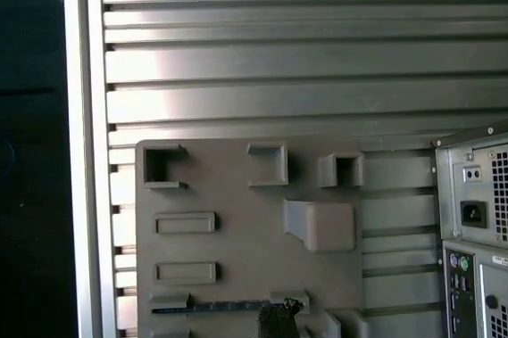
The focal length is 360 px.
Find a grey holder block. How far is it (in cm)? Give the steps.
Pixel: (323, 225)
Edges: (318, 252), (320, 203)
Span in pixels = √((320 - 318)² + (252 - 203)²) = 49 px
True span ≈ 2.9 cm
Depth = focal length · true span / span in pixels = 360 · 2.9 / 49 = 21.3 cm
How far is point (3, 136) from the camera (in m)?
1.152
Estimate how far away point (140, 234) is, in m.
0.335
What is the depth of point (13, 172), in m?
1.149
